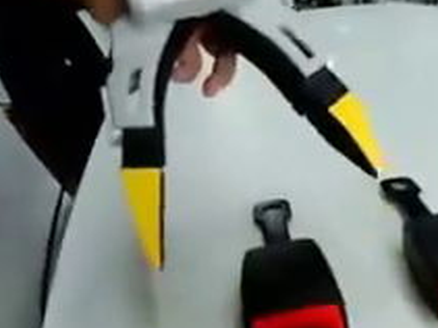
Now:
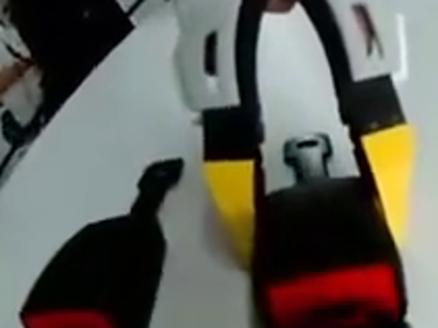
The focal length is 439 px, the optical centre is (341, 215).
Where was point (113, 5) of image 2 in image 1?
[94, 50]
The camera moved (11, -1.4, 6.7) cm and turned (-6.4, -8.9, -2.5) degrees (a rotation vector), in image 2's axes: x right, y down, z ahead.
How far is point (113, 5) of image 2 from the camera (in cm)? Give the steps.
In image 1: (94, 50)
Lens distortion: too large to triangulate
Depth ≈ 92.1 cm
